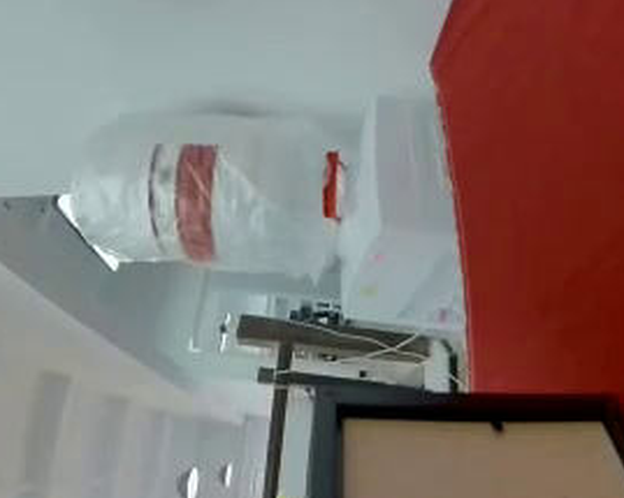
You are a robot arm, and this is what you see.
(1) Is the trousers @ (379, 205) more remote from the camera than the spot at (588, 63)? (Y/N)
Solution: No trousers visible
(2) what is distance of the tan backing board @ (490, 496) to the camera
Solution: 10.1 cm
